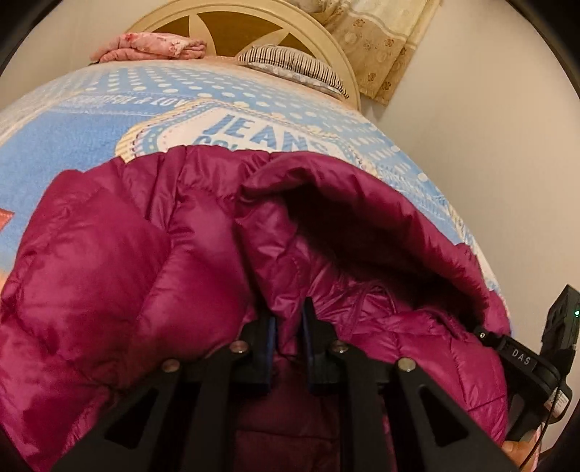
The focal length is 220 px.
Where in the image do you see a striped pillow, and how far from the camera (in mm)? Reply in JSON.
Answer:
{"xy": [290, 67], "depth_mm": 860}

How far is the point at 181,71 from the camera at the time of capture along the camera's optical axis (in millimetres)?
457

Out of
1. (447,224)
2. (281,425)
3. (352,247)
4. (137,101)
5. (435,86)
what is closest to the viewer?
(281,425)

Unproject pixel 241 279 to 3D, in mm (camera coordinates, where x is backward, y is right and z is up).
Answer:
(-106, -20, -16)

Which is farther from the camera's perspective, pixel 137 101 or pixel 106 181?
pixel 137 101

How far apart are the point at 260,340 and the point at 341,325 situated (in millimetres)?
56

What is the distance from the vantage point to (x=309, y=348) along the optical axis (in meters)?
0.078

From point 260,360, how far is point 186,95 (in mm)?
425

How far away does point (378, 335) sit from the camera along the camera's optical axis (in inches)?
4.62

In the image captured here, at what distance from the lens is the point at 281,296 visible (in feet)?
0.338

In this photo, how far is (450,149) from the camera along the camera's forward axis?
112.4 centimetres

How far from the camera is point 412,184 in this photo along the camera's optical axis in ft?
1.326

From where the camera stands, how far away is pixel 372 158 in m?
0.398

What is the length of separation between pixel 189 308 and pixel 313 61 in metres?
1.322

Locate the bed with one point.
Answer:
(73, 131)

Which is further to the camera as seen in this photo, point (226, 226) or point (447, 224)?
point (447, 224)

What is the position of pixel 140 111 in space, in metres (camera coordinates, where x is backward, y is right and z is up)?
(-0.222, -0.203, 0.193)

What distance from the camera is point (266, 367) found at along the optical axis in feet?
0.223

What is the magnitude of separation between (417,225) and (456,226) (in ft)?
1.361
